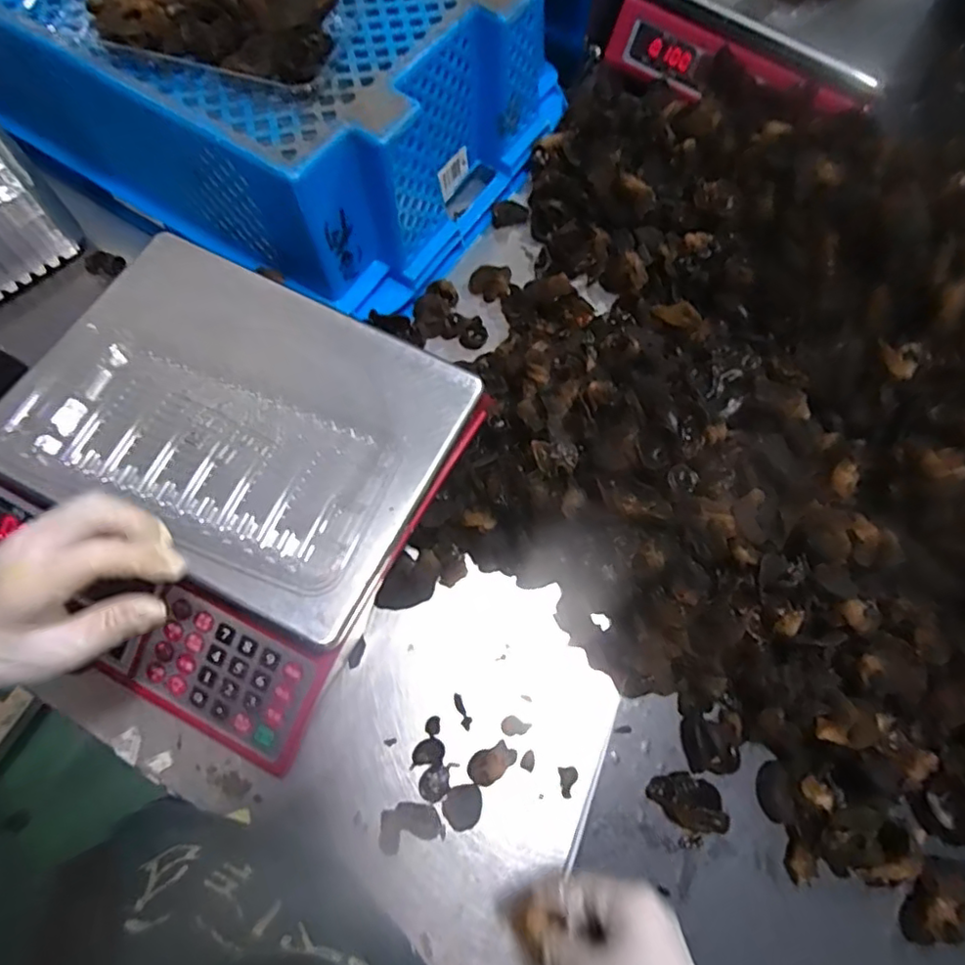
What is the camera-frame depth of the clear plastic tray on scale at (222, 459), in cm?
40.7
